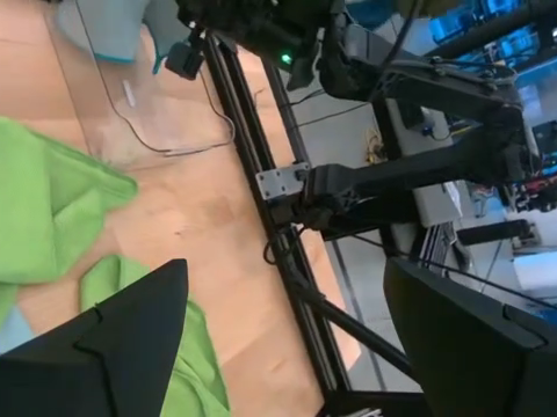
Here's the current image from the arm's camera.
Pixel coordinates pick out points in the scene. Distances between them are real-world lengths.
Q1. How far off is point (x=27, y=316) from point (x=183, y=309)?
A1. 34.8 cm

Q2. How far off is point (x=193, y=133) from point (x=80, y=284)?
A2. 30.5 cm

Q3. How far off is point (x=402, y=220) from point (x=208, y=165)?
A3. 59.9 cm

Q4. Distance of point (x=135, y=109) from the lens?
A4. 52.9 cm

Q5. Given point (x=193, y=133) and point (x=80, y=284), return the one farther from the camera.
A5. Point (x=193, y=133)

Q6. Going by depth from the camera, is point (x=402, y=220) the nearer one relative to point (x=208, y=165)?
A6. No

